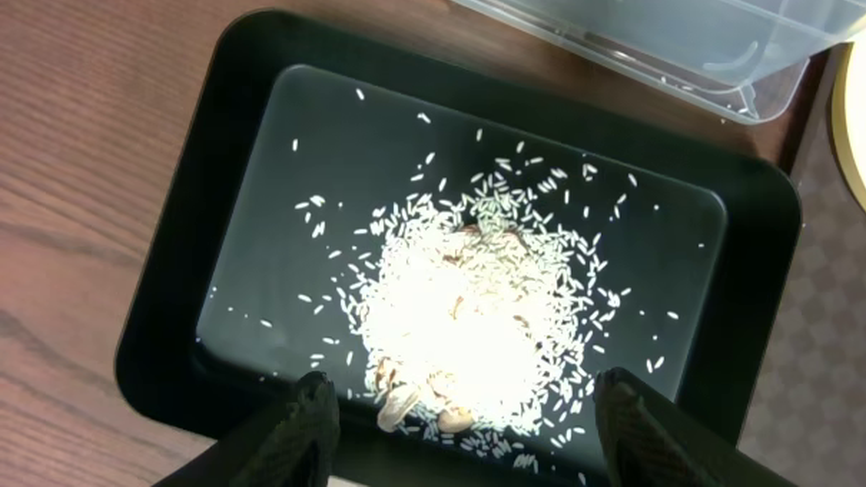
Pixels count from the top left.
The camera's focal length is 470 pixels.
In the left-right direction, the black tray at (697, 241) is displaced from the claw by 12 cm right.
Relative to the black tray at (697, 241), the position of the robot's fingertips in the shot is lower.
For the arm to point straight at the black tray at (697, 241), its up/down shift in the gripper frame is 4 cm down.
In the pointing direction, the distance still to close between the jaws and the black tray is 14 cm.
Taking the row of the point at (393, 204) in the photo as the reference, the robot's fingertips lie below it.
